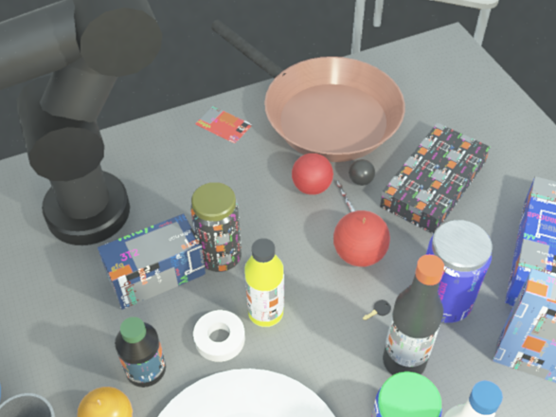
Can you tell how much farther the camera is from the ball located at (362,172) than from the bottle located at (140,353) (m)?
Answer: About 0.249 meters
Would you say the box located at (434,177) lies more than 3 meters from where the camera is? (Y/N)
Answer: N
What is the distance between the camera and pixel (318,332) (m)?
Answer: About 1.041 meters
